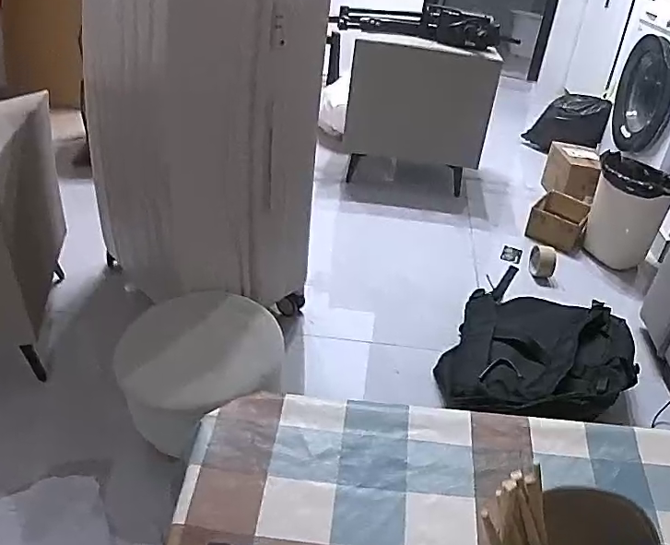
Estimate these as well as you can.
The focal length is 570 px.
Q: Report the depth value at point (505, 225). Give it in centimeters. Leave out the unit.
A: 169.1
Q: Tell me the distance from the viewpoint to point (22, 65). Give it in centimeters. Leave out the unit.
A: 262.1
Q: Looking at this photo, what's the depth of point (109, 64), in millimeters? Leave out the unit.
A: 959
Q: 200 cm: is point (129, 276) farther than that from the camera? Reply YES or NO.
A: NO
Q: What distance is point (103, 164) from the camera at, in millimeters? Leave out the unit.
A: 1133
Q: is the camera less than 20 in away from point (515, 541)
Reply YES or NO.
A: YES
